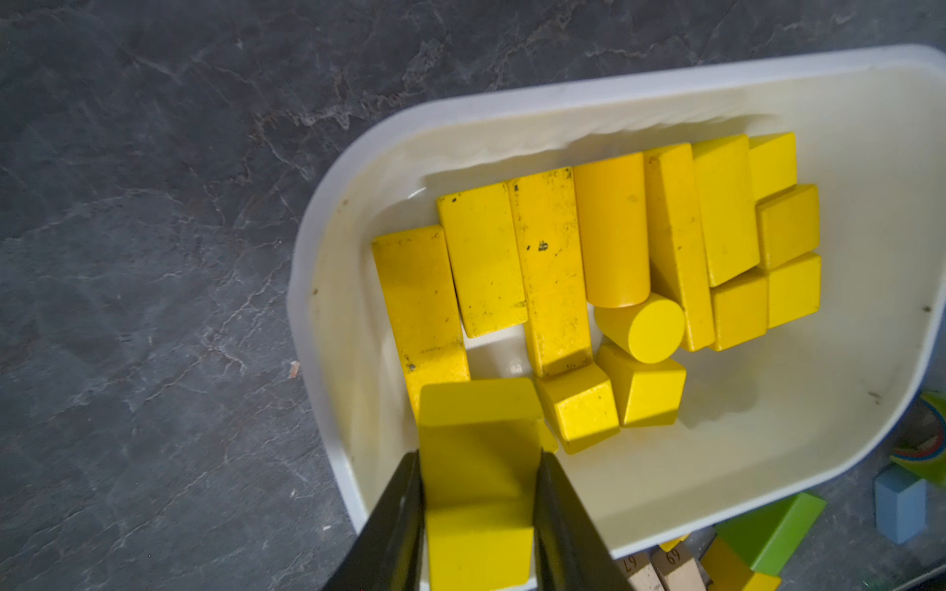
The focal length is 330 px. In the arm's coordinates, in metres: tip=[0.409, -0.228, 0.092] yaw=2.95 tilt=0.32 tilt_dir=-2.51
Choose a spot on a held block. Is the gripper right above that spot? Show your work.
Held block: at (479, 409)
Spot straight below the gripper: (477, 473)
Error right in the picture ≈ -0.002 m
Error up in the picture ≈ 0.025 m
Picture right, in the arm's axes = (cos(yaw), sin(yaw)) = (cos(2.95), sin(2.95)) = (-0.982, 0.190)
Picture up, in the arm's axes = (-sin(yaw), cos(yaw)) = (-0.190, -0.982)
Move = error right × picture right + error up × picture up = -0.002 × (-0.982, 0.190) + 0.025 × (-0.190, -0.982) = (-0.003, -0.025) m
New position = tip + move = (0.409, -0.228) + (-0.003, -0.025) = (0.406, -0.253) m
Length of the move = √((-0.003)² + (-0.025)²) = 0.025 m
Lined up (within 0.02 m)? 0.025 ≥ 0.02, so no
